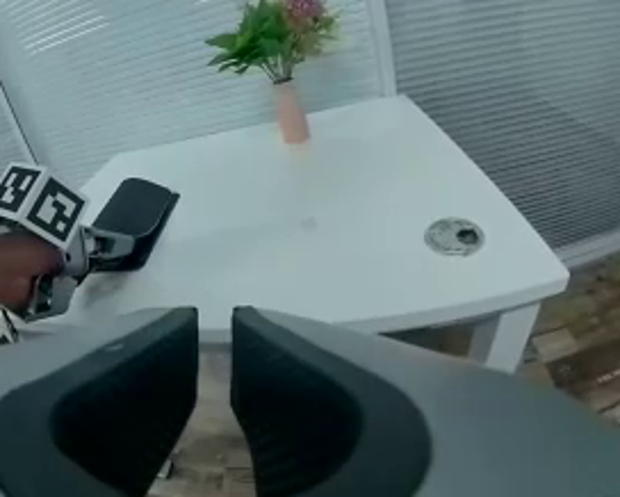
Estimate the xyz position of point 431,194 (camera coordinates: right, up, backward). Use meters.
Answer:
(0.173, 0.069, -0.493)

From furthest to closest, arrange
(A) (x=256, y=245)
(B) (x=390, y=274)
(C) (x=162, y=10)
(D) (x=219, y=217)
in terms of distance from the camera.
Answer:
(C) (x=162, y=10)
(D) (x=219, y=217)
(A) (x=256, y=245)
(B) (x=390, y=274)

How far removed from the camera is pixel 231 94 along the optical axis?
0.801 metres

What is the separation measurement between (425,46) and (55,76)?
1.035 metres

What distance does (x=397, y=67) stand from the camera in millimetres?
784

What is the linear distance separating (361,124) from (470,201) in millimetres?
345

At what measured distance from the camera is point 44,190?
0.273 m

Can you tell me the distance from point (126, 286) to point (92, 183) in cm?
45.6

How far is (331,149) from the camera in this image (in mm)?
658

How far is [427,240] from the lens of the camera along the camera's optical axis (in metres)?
0.432

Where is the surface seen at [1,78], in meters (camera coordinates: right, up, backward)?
(-0.964, 0.476, -0.710)

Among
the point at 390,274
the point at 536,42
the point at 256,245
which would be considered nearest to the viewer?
the point at 390,274

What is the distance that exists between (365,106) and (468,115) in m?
0.302

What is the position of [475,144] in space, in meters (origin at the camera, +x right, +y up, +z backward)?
(0.471, 0.261, -0.932)

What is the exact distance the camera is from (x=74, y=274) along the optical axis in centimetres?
33.5

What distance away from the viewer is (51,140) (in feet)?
2.827

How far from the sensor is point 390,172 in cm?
55.9

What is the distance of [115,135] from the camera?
0.861 m

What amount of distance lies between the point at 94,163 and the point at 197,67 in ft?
1.570

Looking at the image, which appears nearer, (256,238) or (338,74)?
(256,238)

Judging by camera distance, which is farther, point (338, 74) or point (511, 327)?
point (338, 74)

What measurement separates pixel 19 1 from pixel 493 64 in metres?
1.341

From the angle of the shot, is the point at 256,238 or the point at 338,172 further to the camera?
the point at 338,172
